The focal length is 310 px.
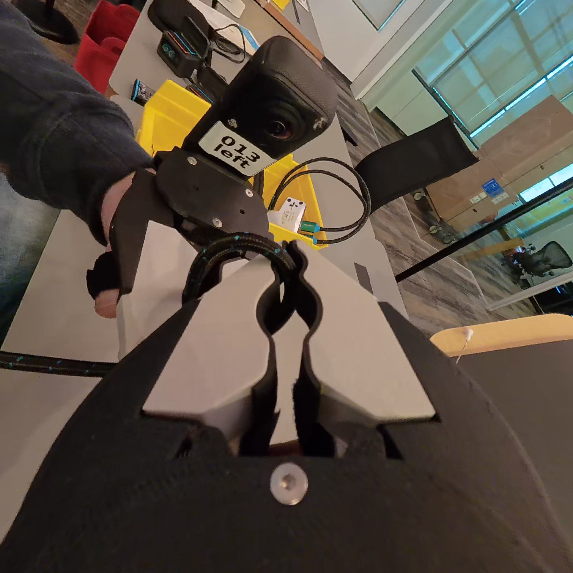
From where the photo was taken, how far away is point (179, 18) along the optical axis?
73.0 centimetres

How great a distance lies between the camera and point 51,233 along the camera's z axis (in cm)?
33.8

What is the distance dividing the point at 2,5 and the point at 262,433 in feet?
1.443

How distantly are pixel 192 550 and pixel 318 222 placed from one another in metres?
0.514

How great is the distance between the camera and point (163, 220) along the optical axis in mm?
151

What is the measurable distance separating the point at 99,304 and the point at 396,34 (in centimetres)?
579.2

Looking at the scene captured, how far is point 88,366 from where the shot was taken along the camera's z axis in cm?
16.9

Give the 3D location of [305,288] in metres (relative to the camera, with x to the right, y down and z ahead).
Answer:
(0.006, 0.001, 0.103)

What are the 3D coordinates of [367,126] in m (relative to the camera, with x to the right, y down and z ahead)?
(1.193, -2.362, 4.381)

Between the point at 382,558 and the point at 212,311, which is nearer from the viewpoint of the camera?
the point at 382,558

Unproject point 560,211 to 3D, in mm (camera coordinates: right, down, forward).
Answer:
(4354, -1202, 4797)

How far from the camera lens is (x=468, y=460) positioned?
5.8 centimetres

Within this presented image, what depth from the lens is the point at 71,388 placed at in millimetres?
290

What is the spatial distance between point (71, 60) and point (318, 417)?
1990mm

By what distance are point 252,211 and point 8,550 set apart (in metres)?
0.172

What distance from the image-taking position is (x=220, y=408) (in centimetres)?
6.6

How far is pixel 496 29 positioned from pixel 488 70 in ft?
1.903

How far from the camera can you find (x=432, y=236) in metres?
3.783

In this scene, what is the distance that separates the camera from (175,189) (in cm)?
16.0
